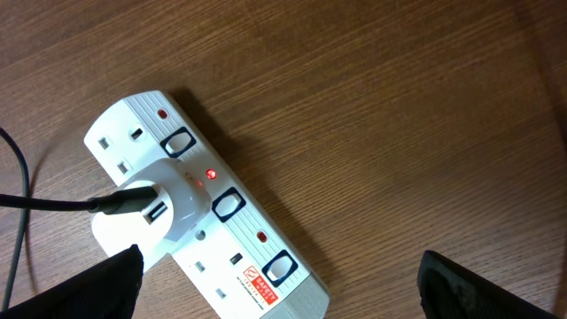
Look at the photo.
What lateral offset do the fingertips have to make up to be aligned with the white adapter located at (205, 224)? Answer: 5 centimeters left
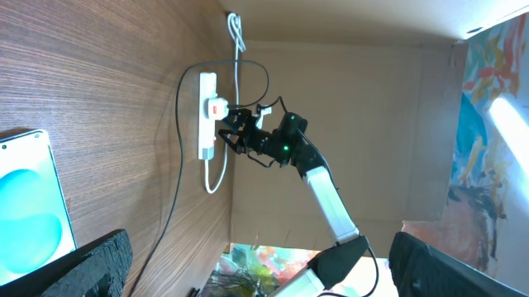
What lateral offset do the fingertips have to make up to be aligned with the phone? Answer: 20 centimeters left
